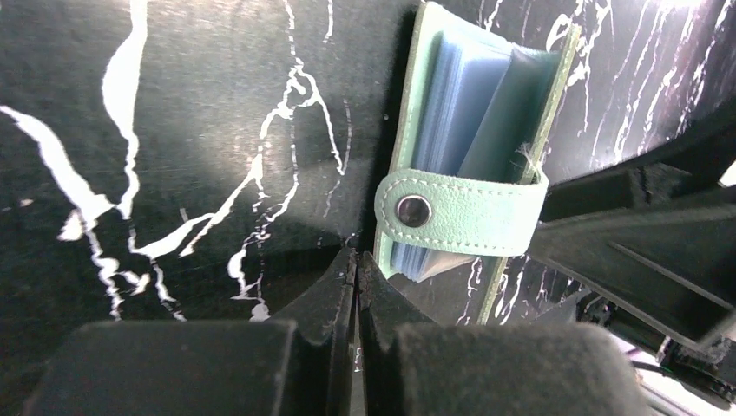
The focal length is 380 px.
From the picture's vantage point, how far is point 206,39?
0.093 metres

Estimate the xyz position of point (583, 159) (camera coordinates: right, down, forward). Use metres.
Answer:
(0.155, -0.037, 0.259)

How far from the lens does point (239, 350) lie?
3.2 cm

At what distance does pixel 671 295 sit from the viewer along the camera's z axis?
0.158 metres

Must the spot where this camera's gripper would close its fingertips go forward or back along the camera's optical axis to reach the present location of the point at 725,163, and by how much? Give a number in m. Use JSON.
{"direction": "forward", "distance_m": 0.025}

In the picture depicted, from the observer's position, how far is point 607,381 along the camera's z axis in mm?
30

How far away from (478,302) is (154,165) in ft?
0.660

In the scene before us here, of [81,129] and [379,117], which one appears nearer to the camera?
[81,129]

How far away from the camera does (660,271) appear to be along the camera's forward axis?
156 mm

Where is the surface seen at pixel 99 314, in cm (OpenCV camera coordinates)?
(-7.1, 2.8, 10.0)

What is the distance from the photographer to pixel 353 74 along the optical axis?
0.123m

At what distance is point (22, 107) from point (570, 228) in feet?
0.624

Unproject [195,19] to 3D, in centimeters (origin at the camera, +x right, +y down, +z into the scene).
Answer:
(-4.0, -4.7, 9.0)

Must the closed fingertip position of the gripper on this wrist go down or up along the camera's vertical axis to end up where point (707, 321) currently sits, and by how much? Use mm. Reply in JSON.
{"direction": "down", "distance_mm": 27}

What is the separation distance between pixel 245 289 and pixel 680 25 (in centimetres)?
36.5

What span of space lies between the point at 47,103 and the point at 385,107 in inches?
3.78

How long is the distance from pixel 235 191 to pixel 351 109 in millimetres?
47

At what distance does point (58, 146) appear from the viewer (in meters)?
0.083

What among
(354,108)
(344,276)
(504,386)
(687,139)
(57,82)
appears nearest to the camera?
(504,386)

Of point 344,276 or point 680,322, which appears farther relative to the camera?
point 680,322

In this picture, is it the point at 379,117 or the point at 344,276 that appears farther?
the point at 379,117

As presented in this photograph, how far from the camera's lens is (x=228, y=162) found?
10.8cm

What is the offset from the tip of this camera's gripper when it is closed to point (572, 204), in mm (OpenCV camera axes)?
(118, -21, 54)

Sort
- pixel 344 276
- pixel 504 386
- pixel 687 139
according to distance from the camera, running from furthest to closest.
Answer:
pixel 687 139 → pixel 344 276 → pixel 504 386

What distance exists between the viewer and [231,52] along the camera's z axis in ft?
0.321

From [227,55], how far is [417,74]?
0.213ft

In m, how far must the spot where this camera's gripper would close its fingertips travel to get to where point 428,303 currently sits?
0.071
